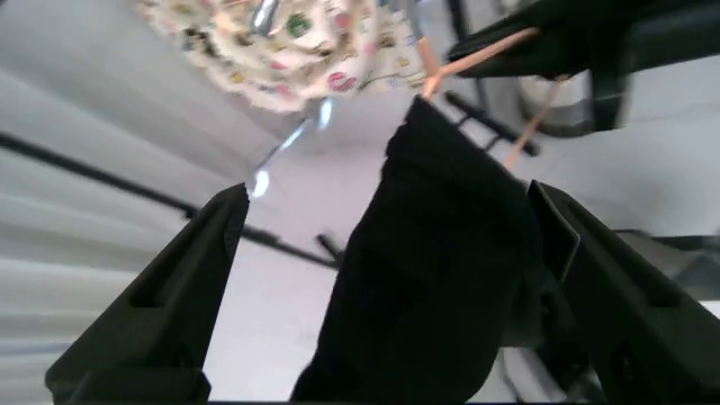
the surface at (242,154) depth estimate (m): 1.60
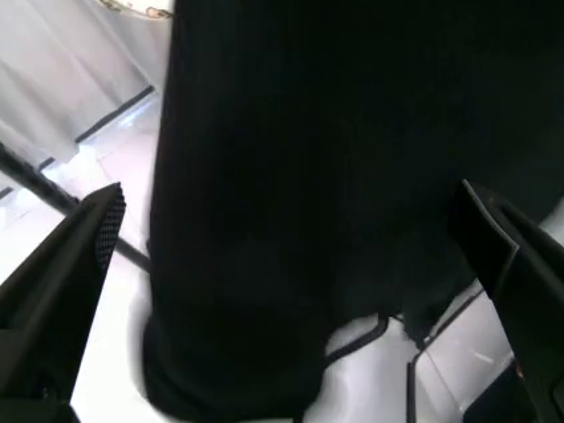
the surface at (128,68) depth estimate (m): 1.35
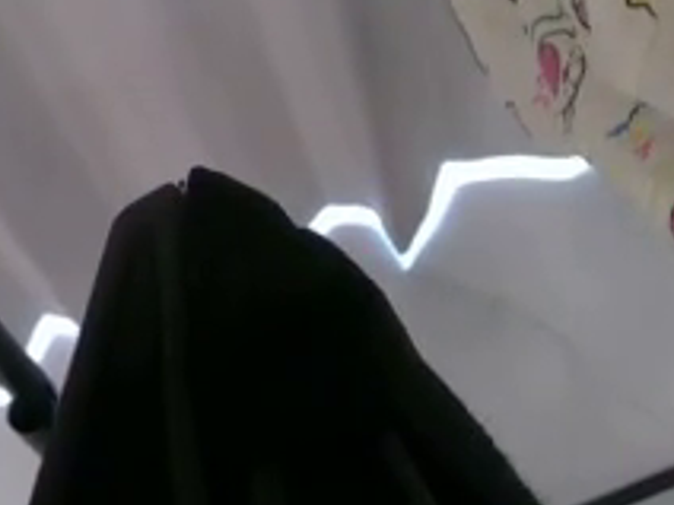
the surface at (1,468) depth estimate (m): 1.33
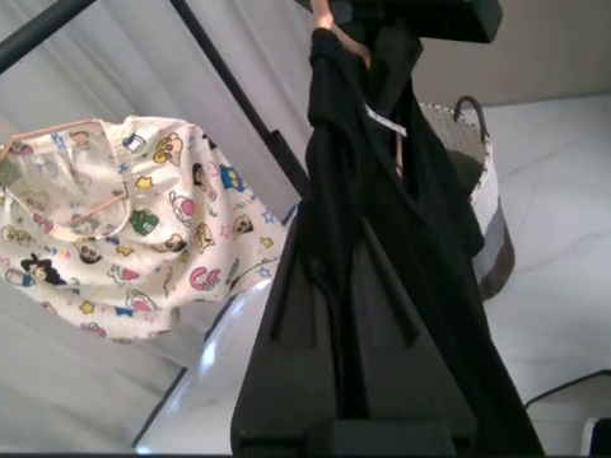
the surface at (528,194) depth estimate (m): 1.41
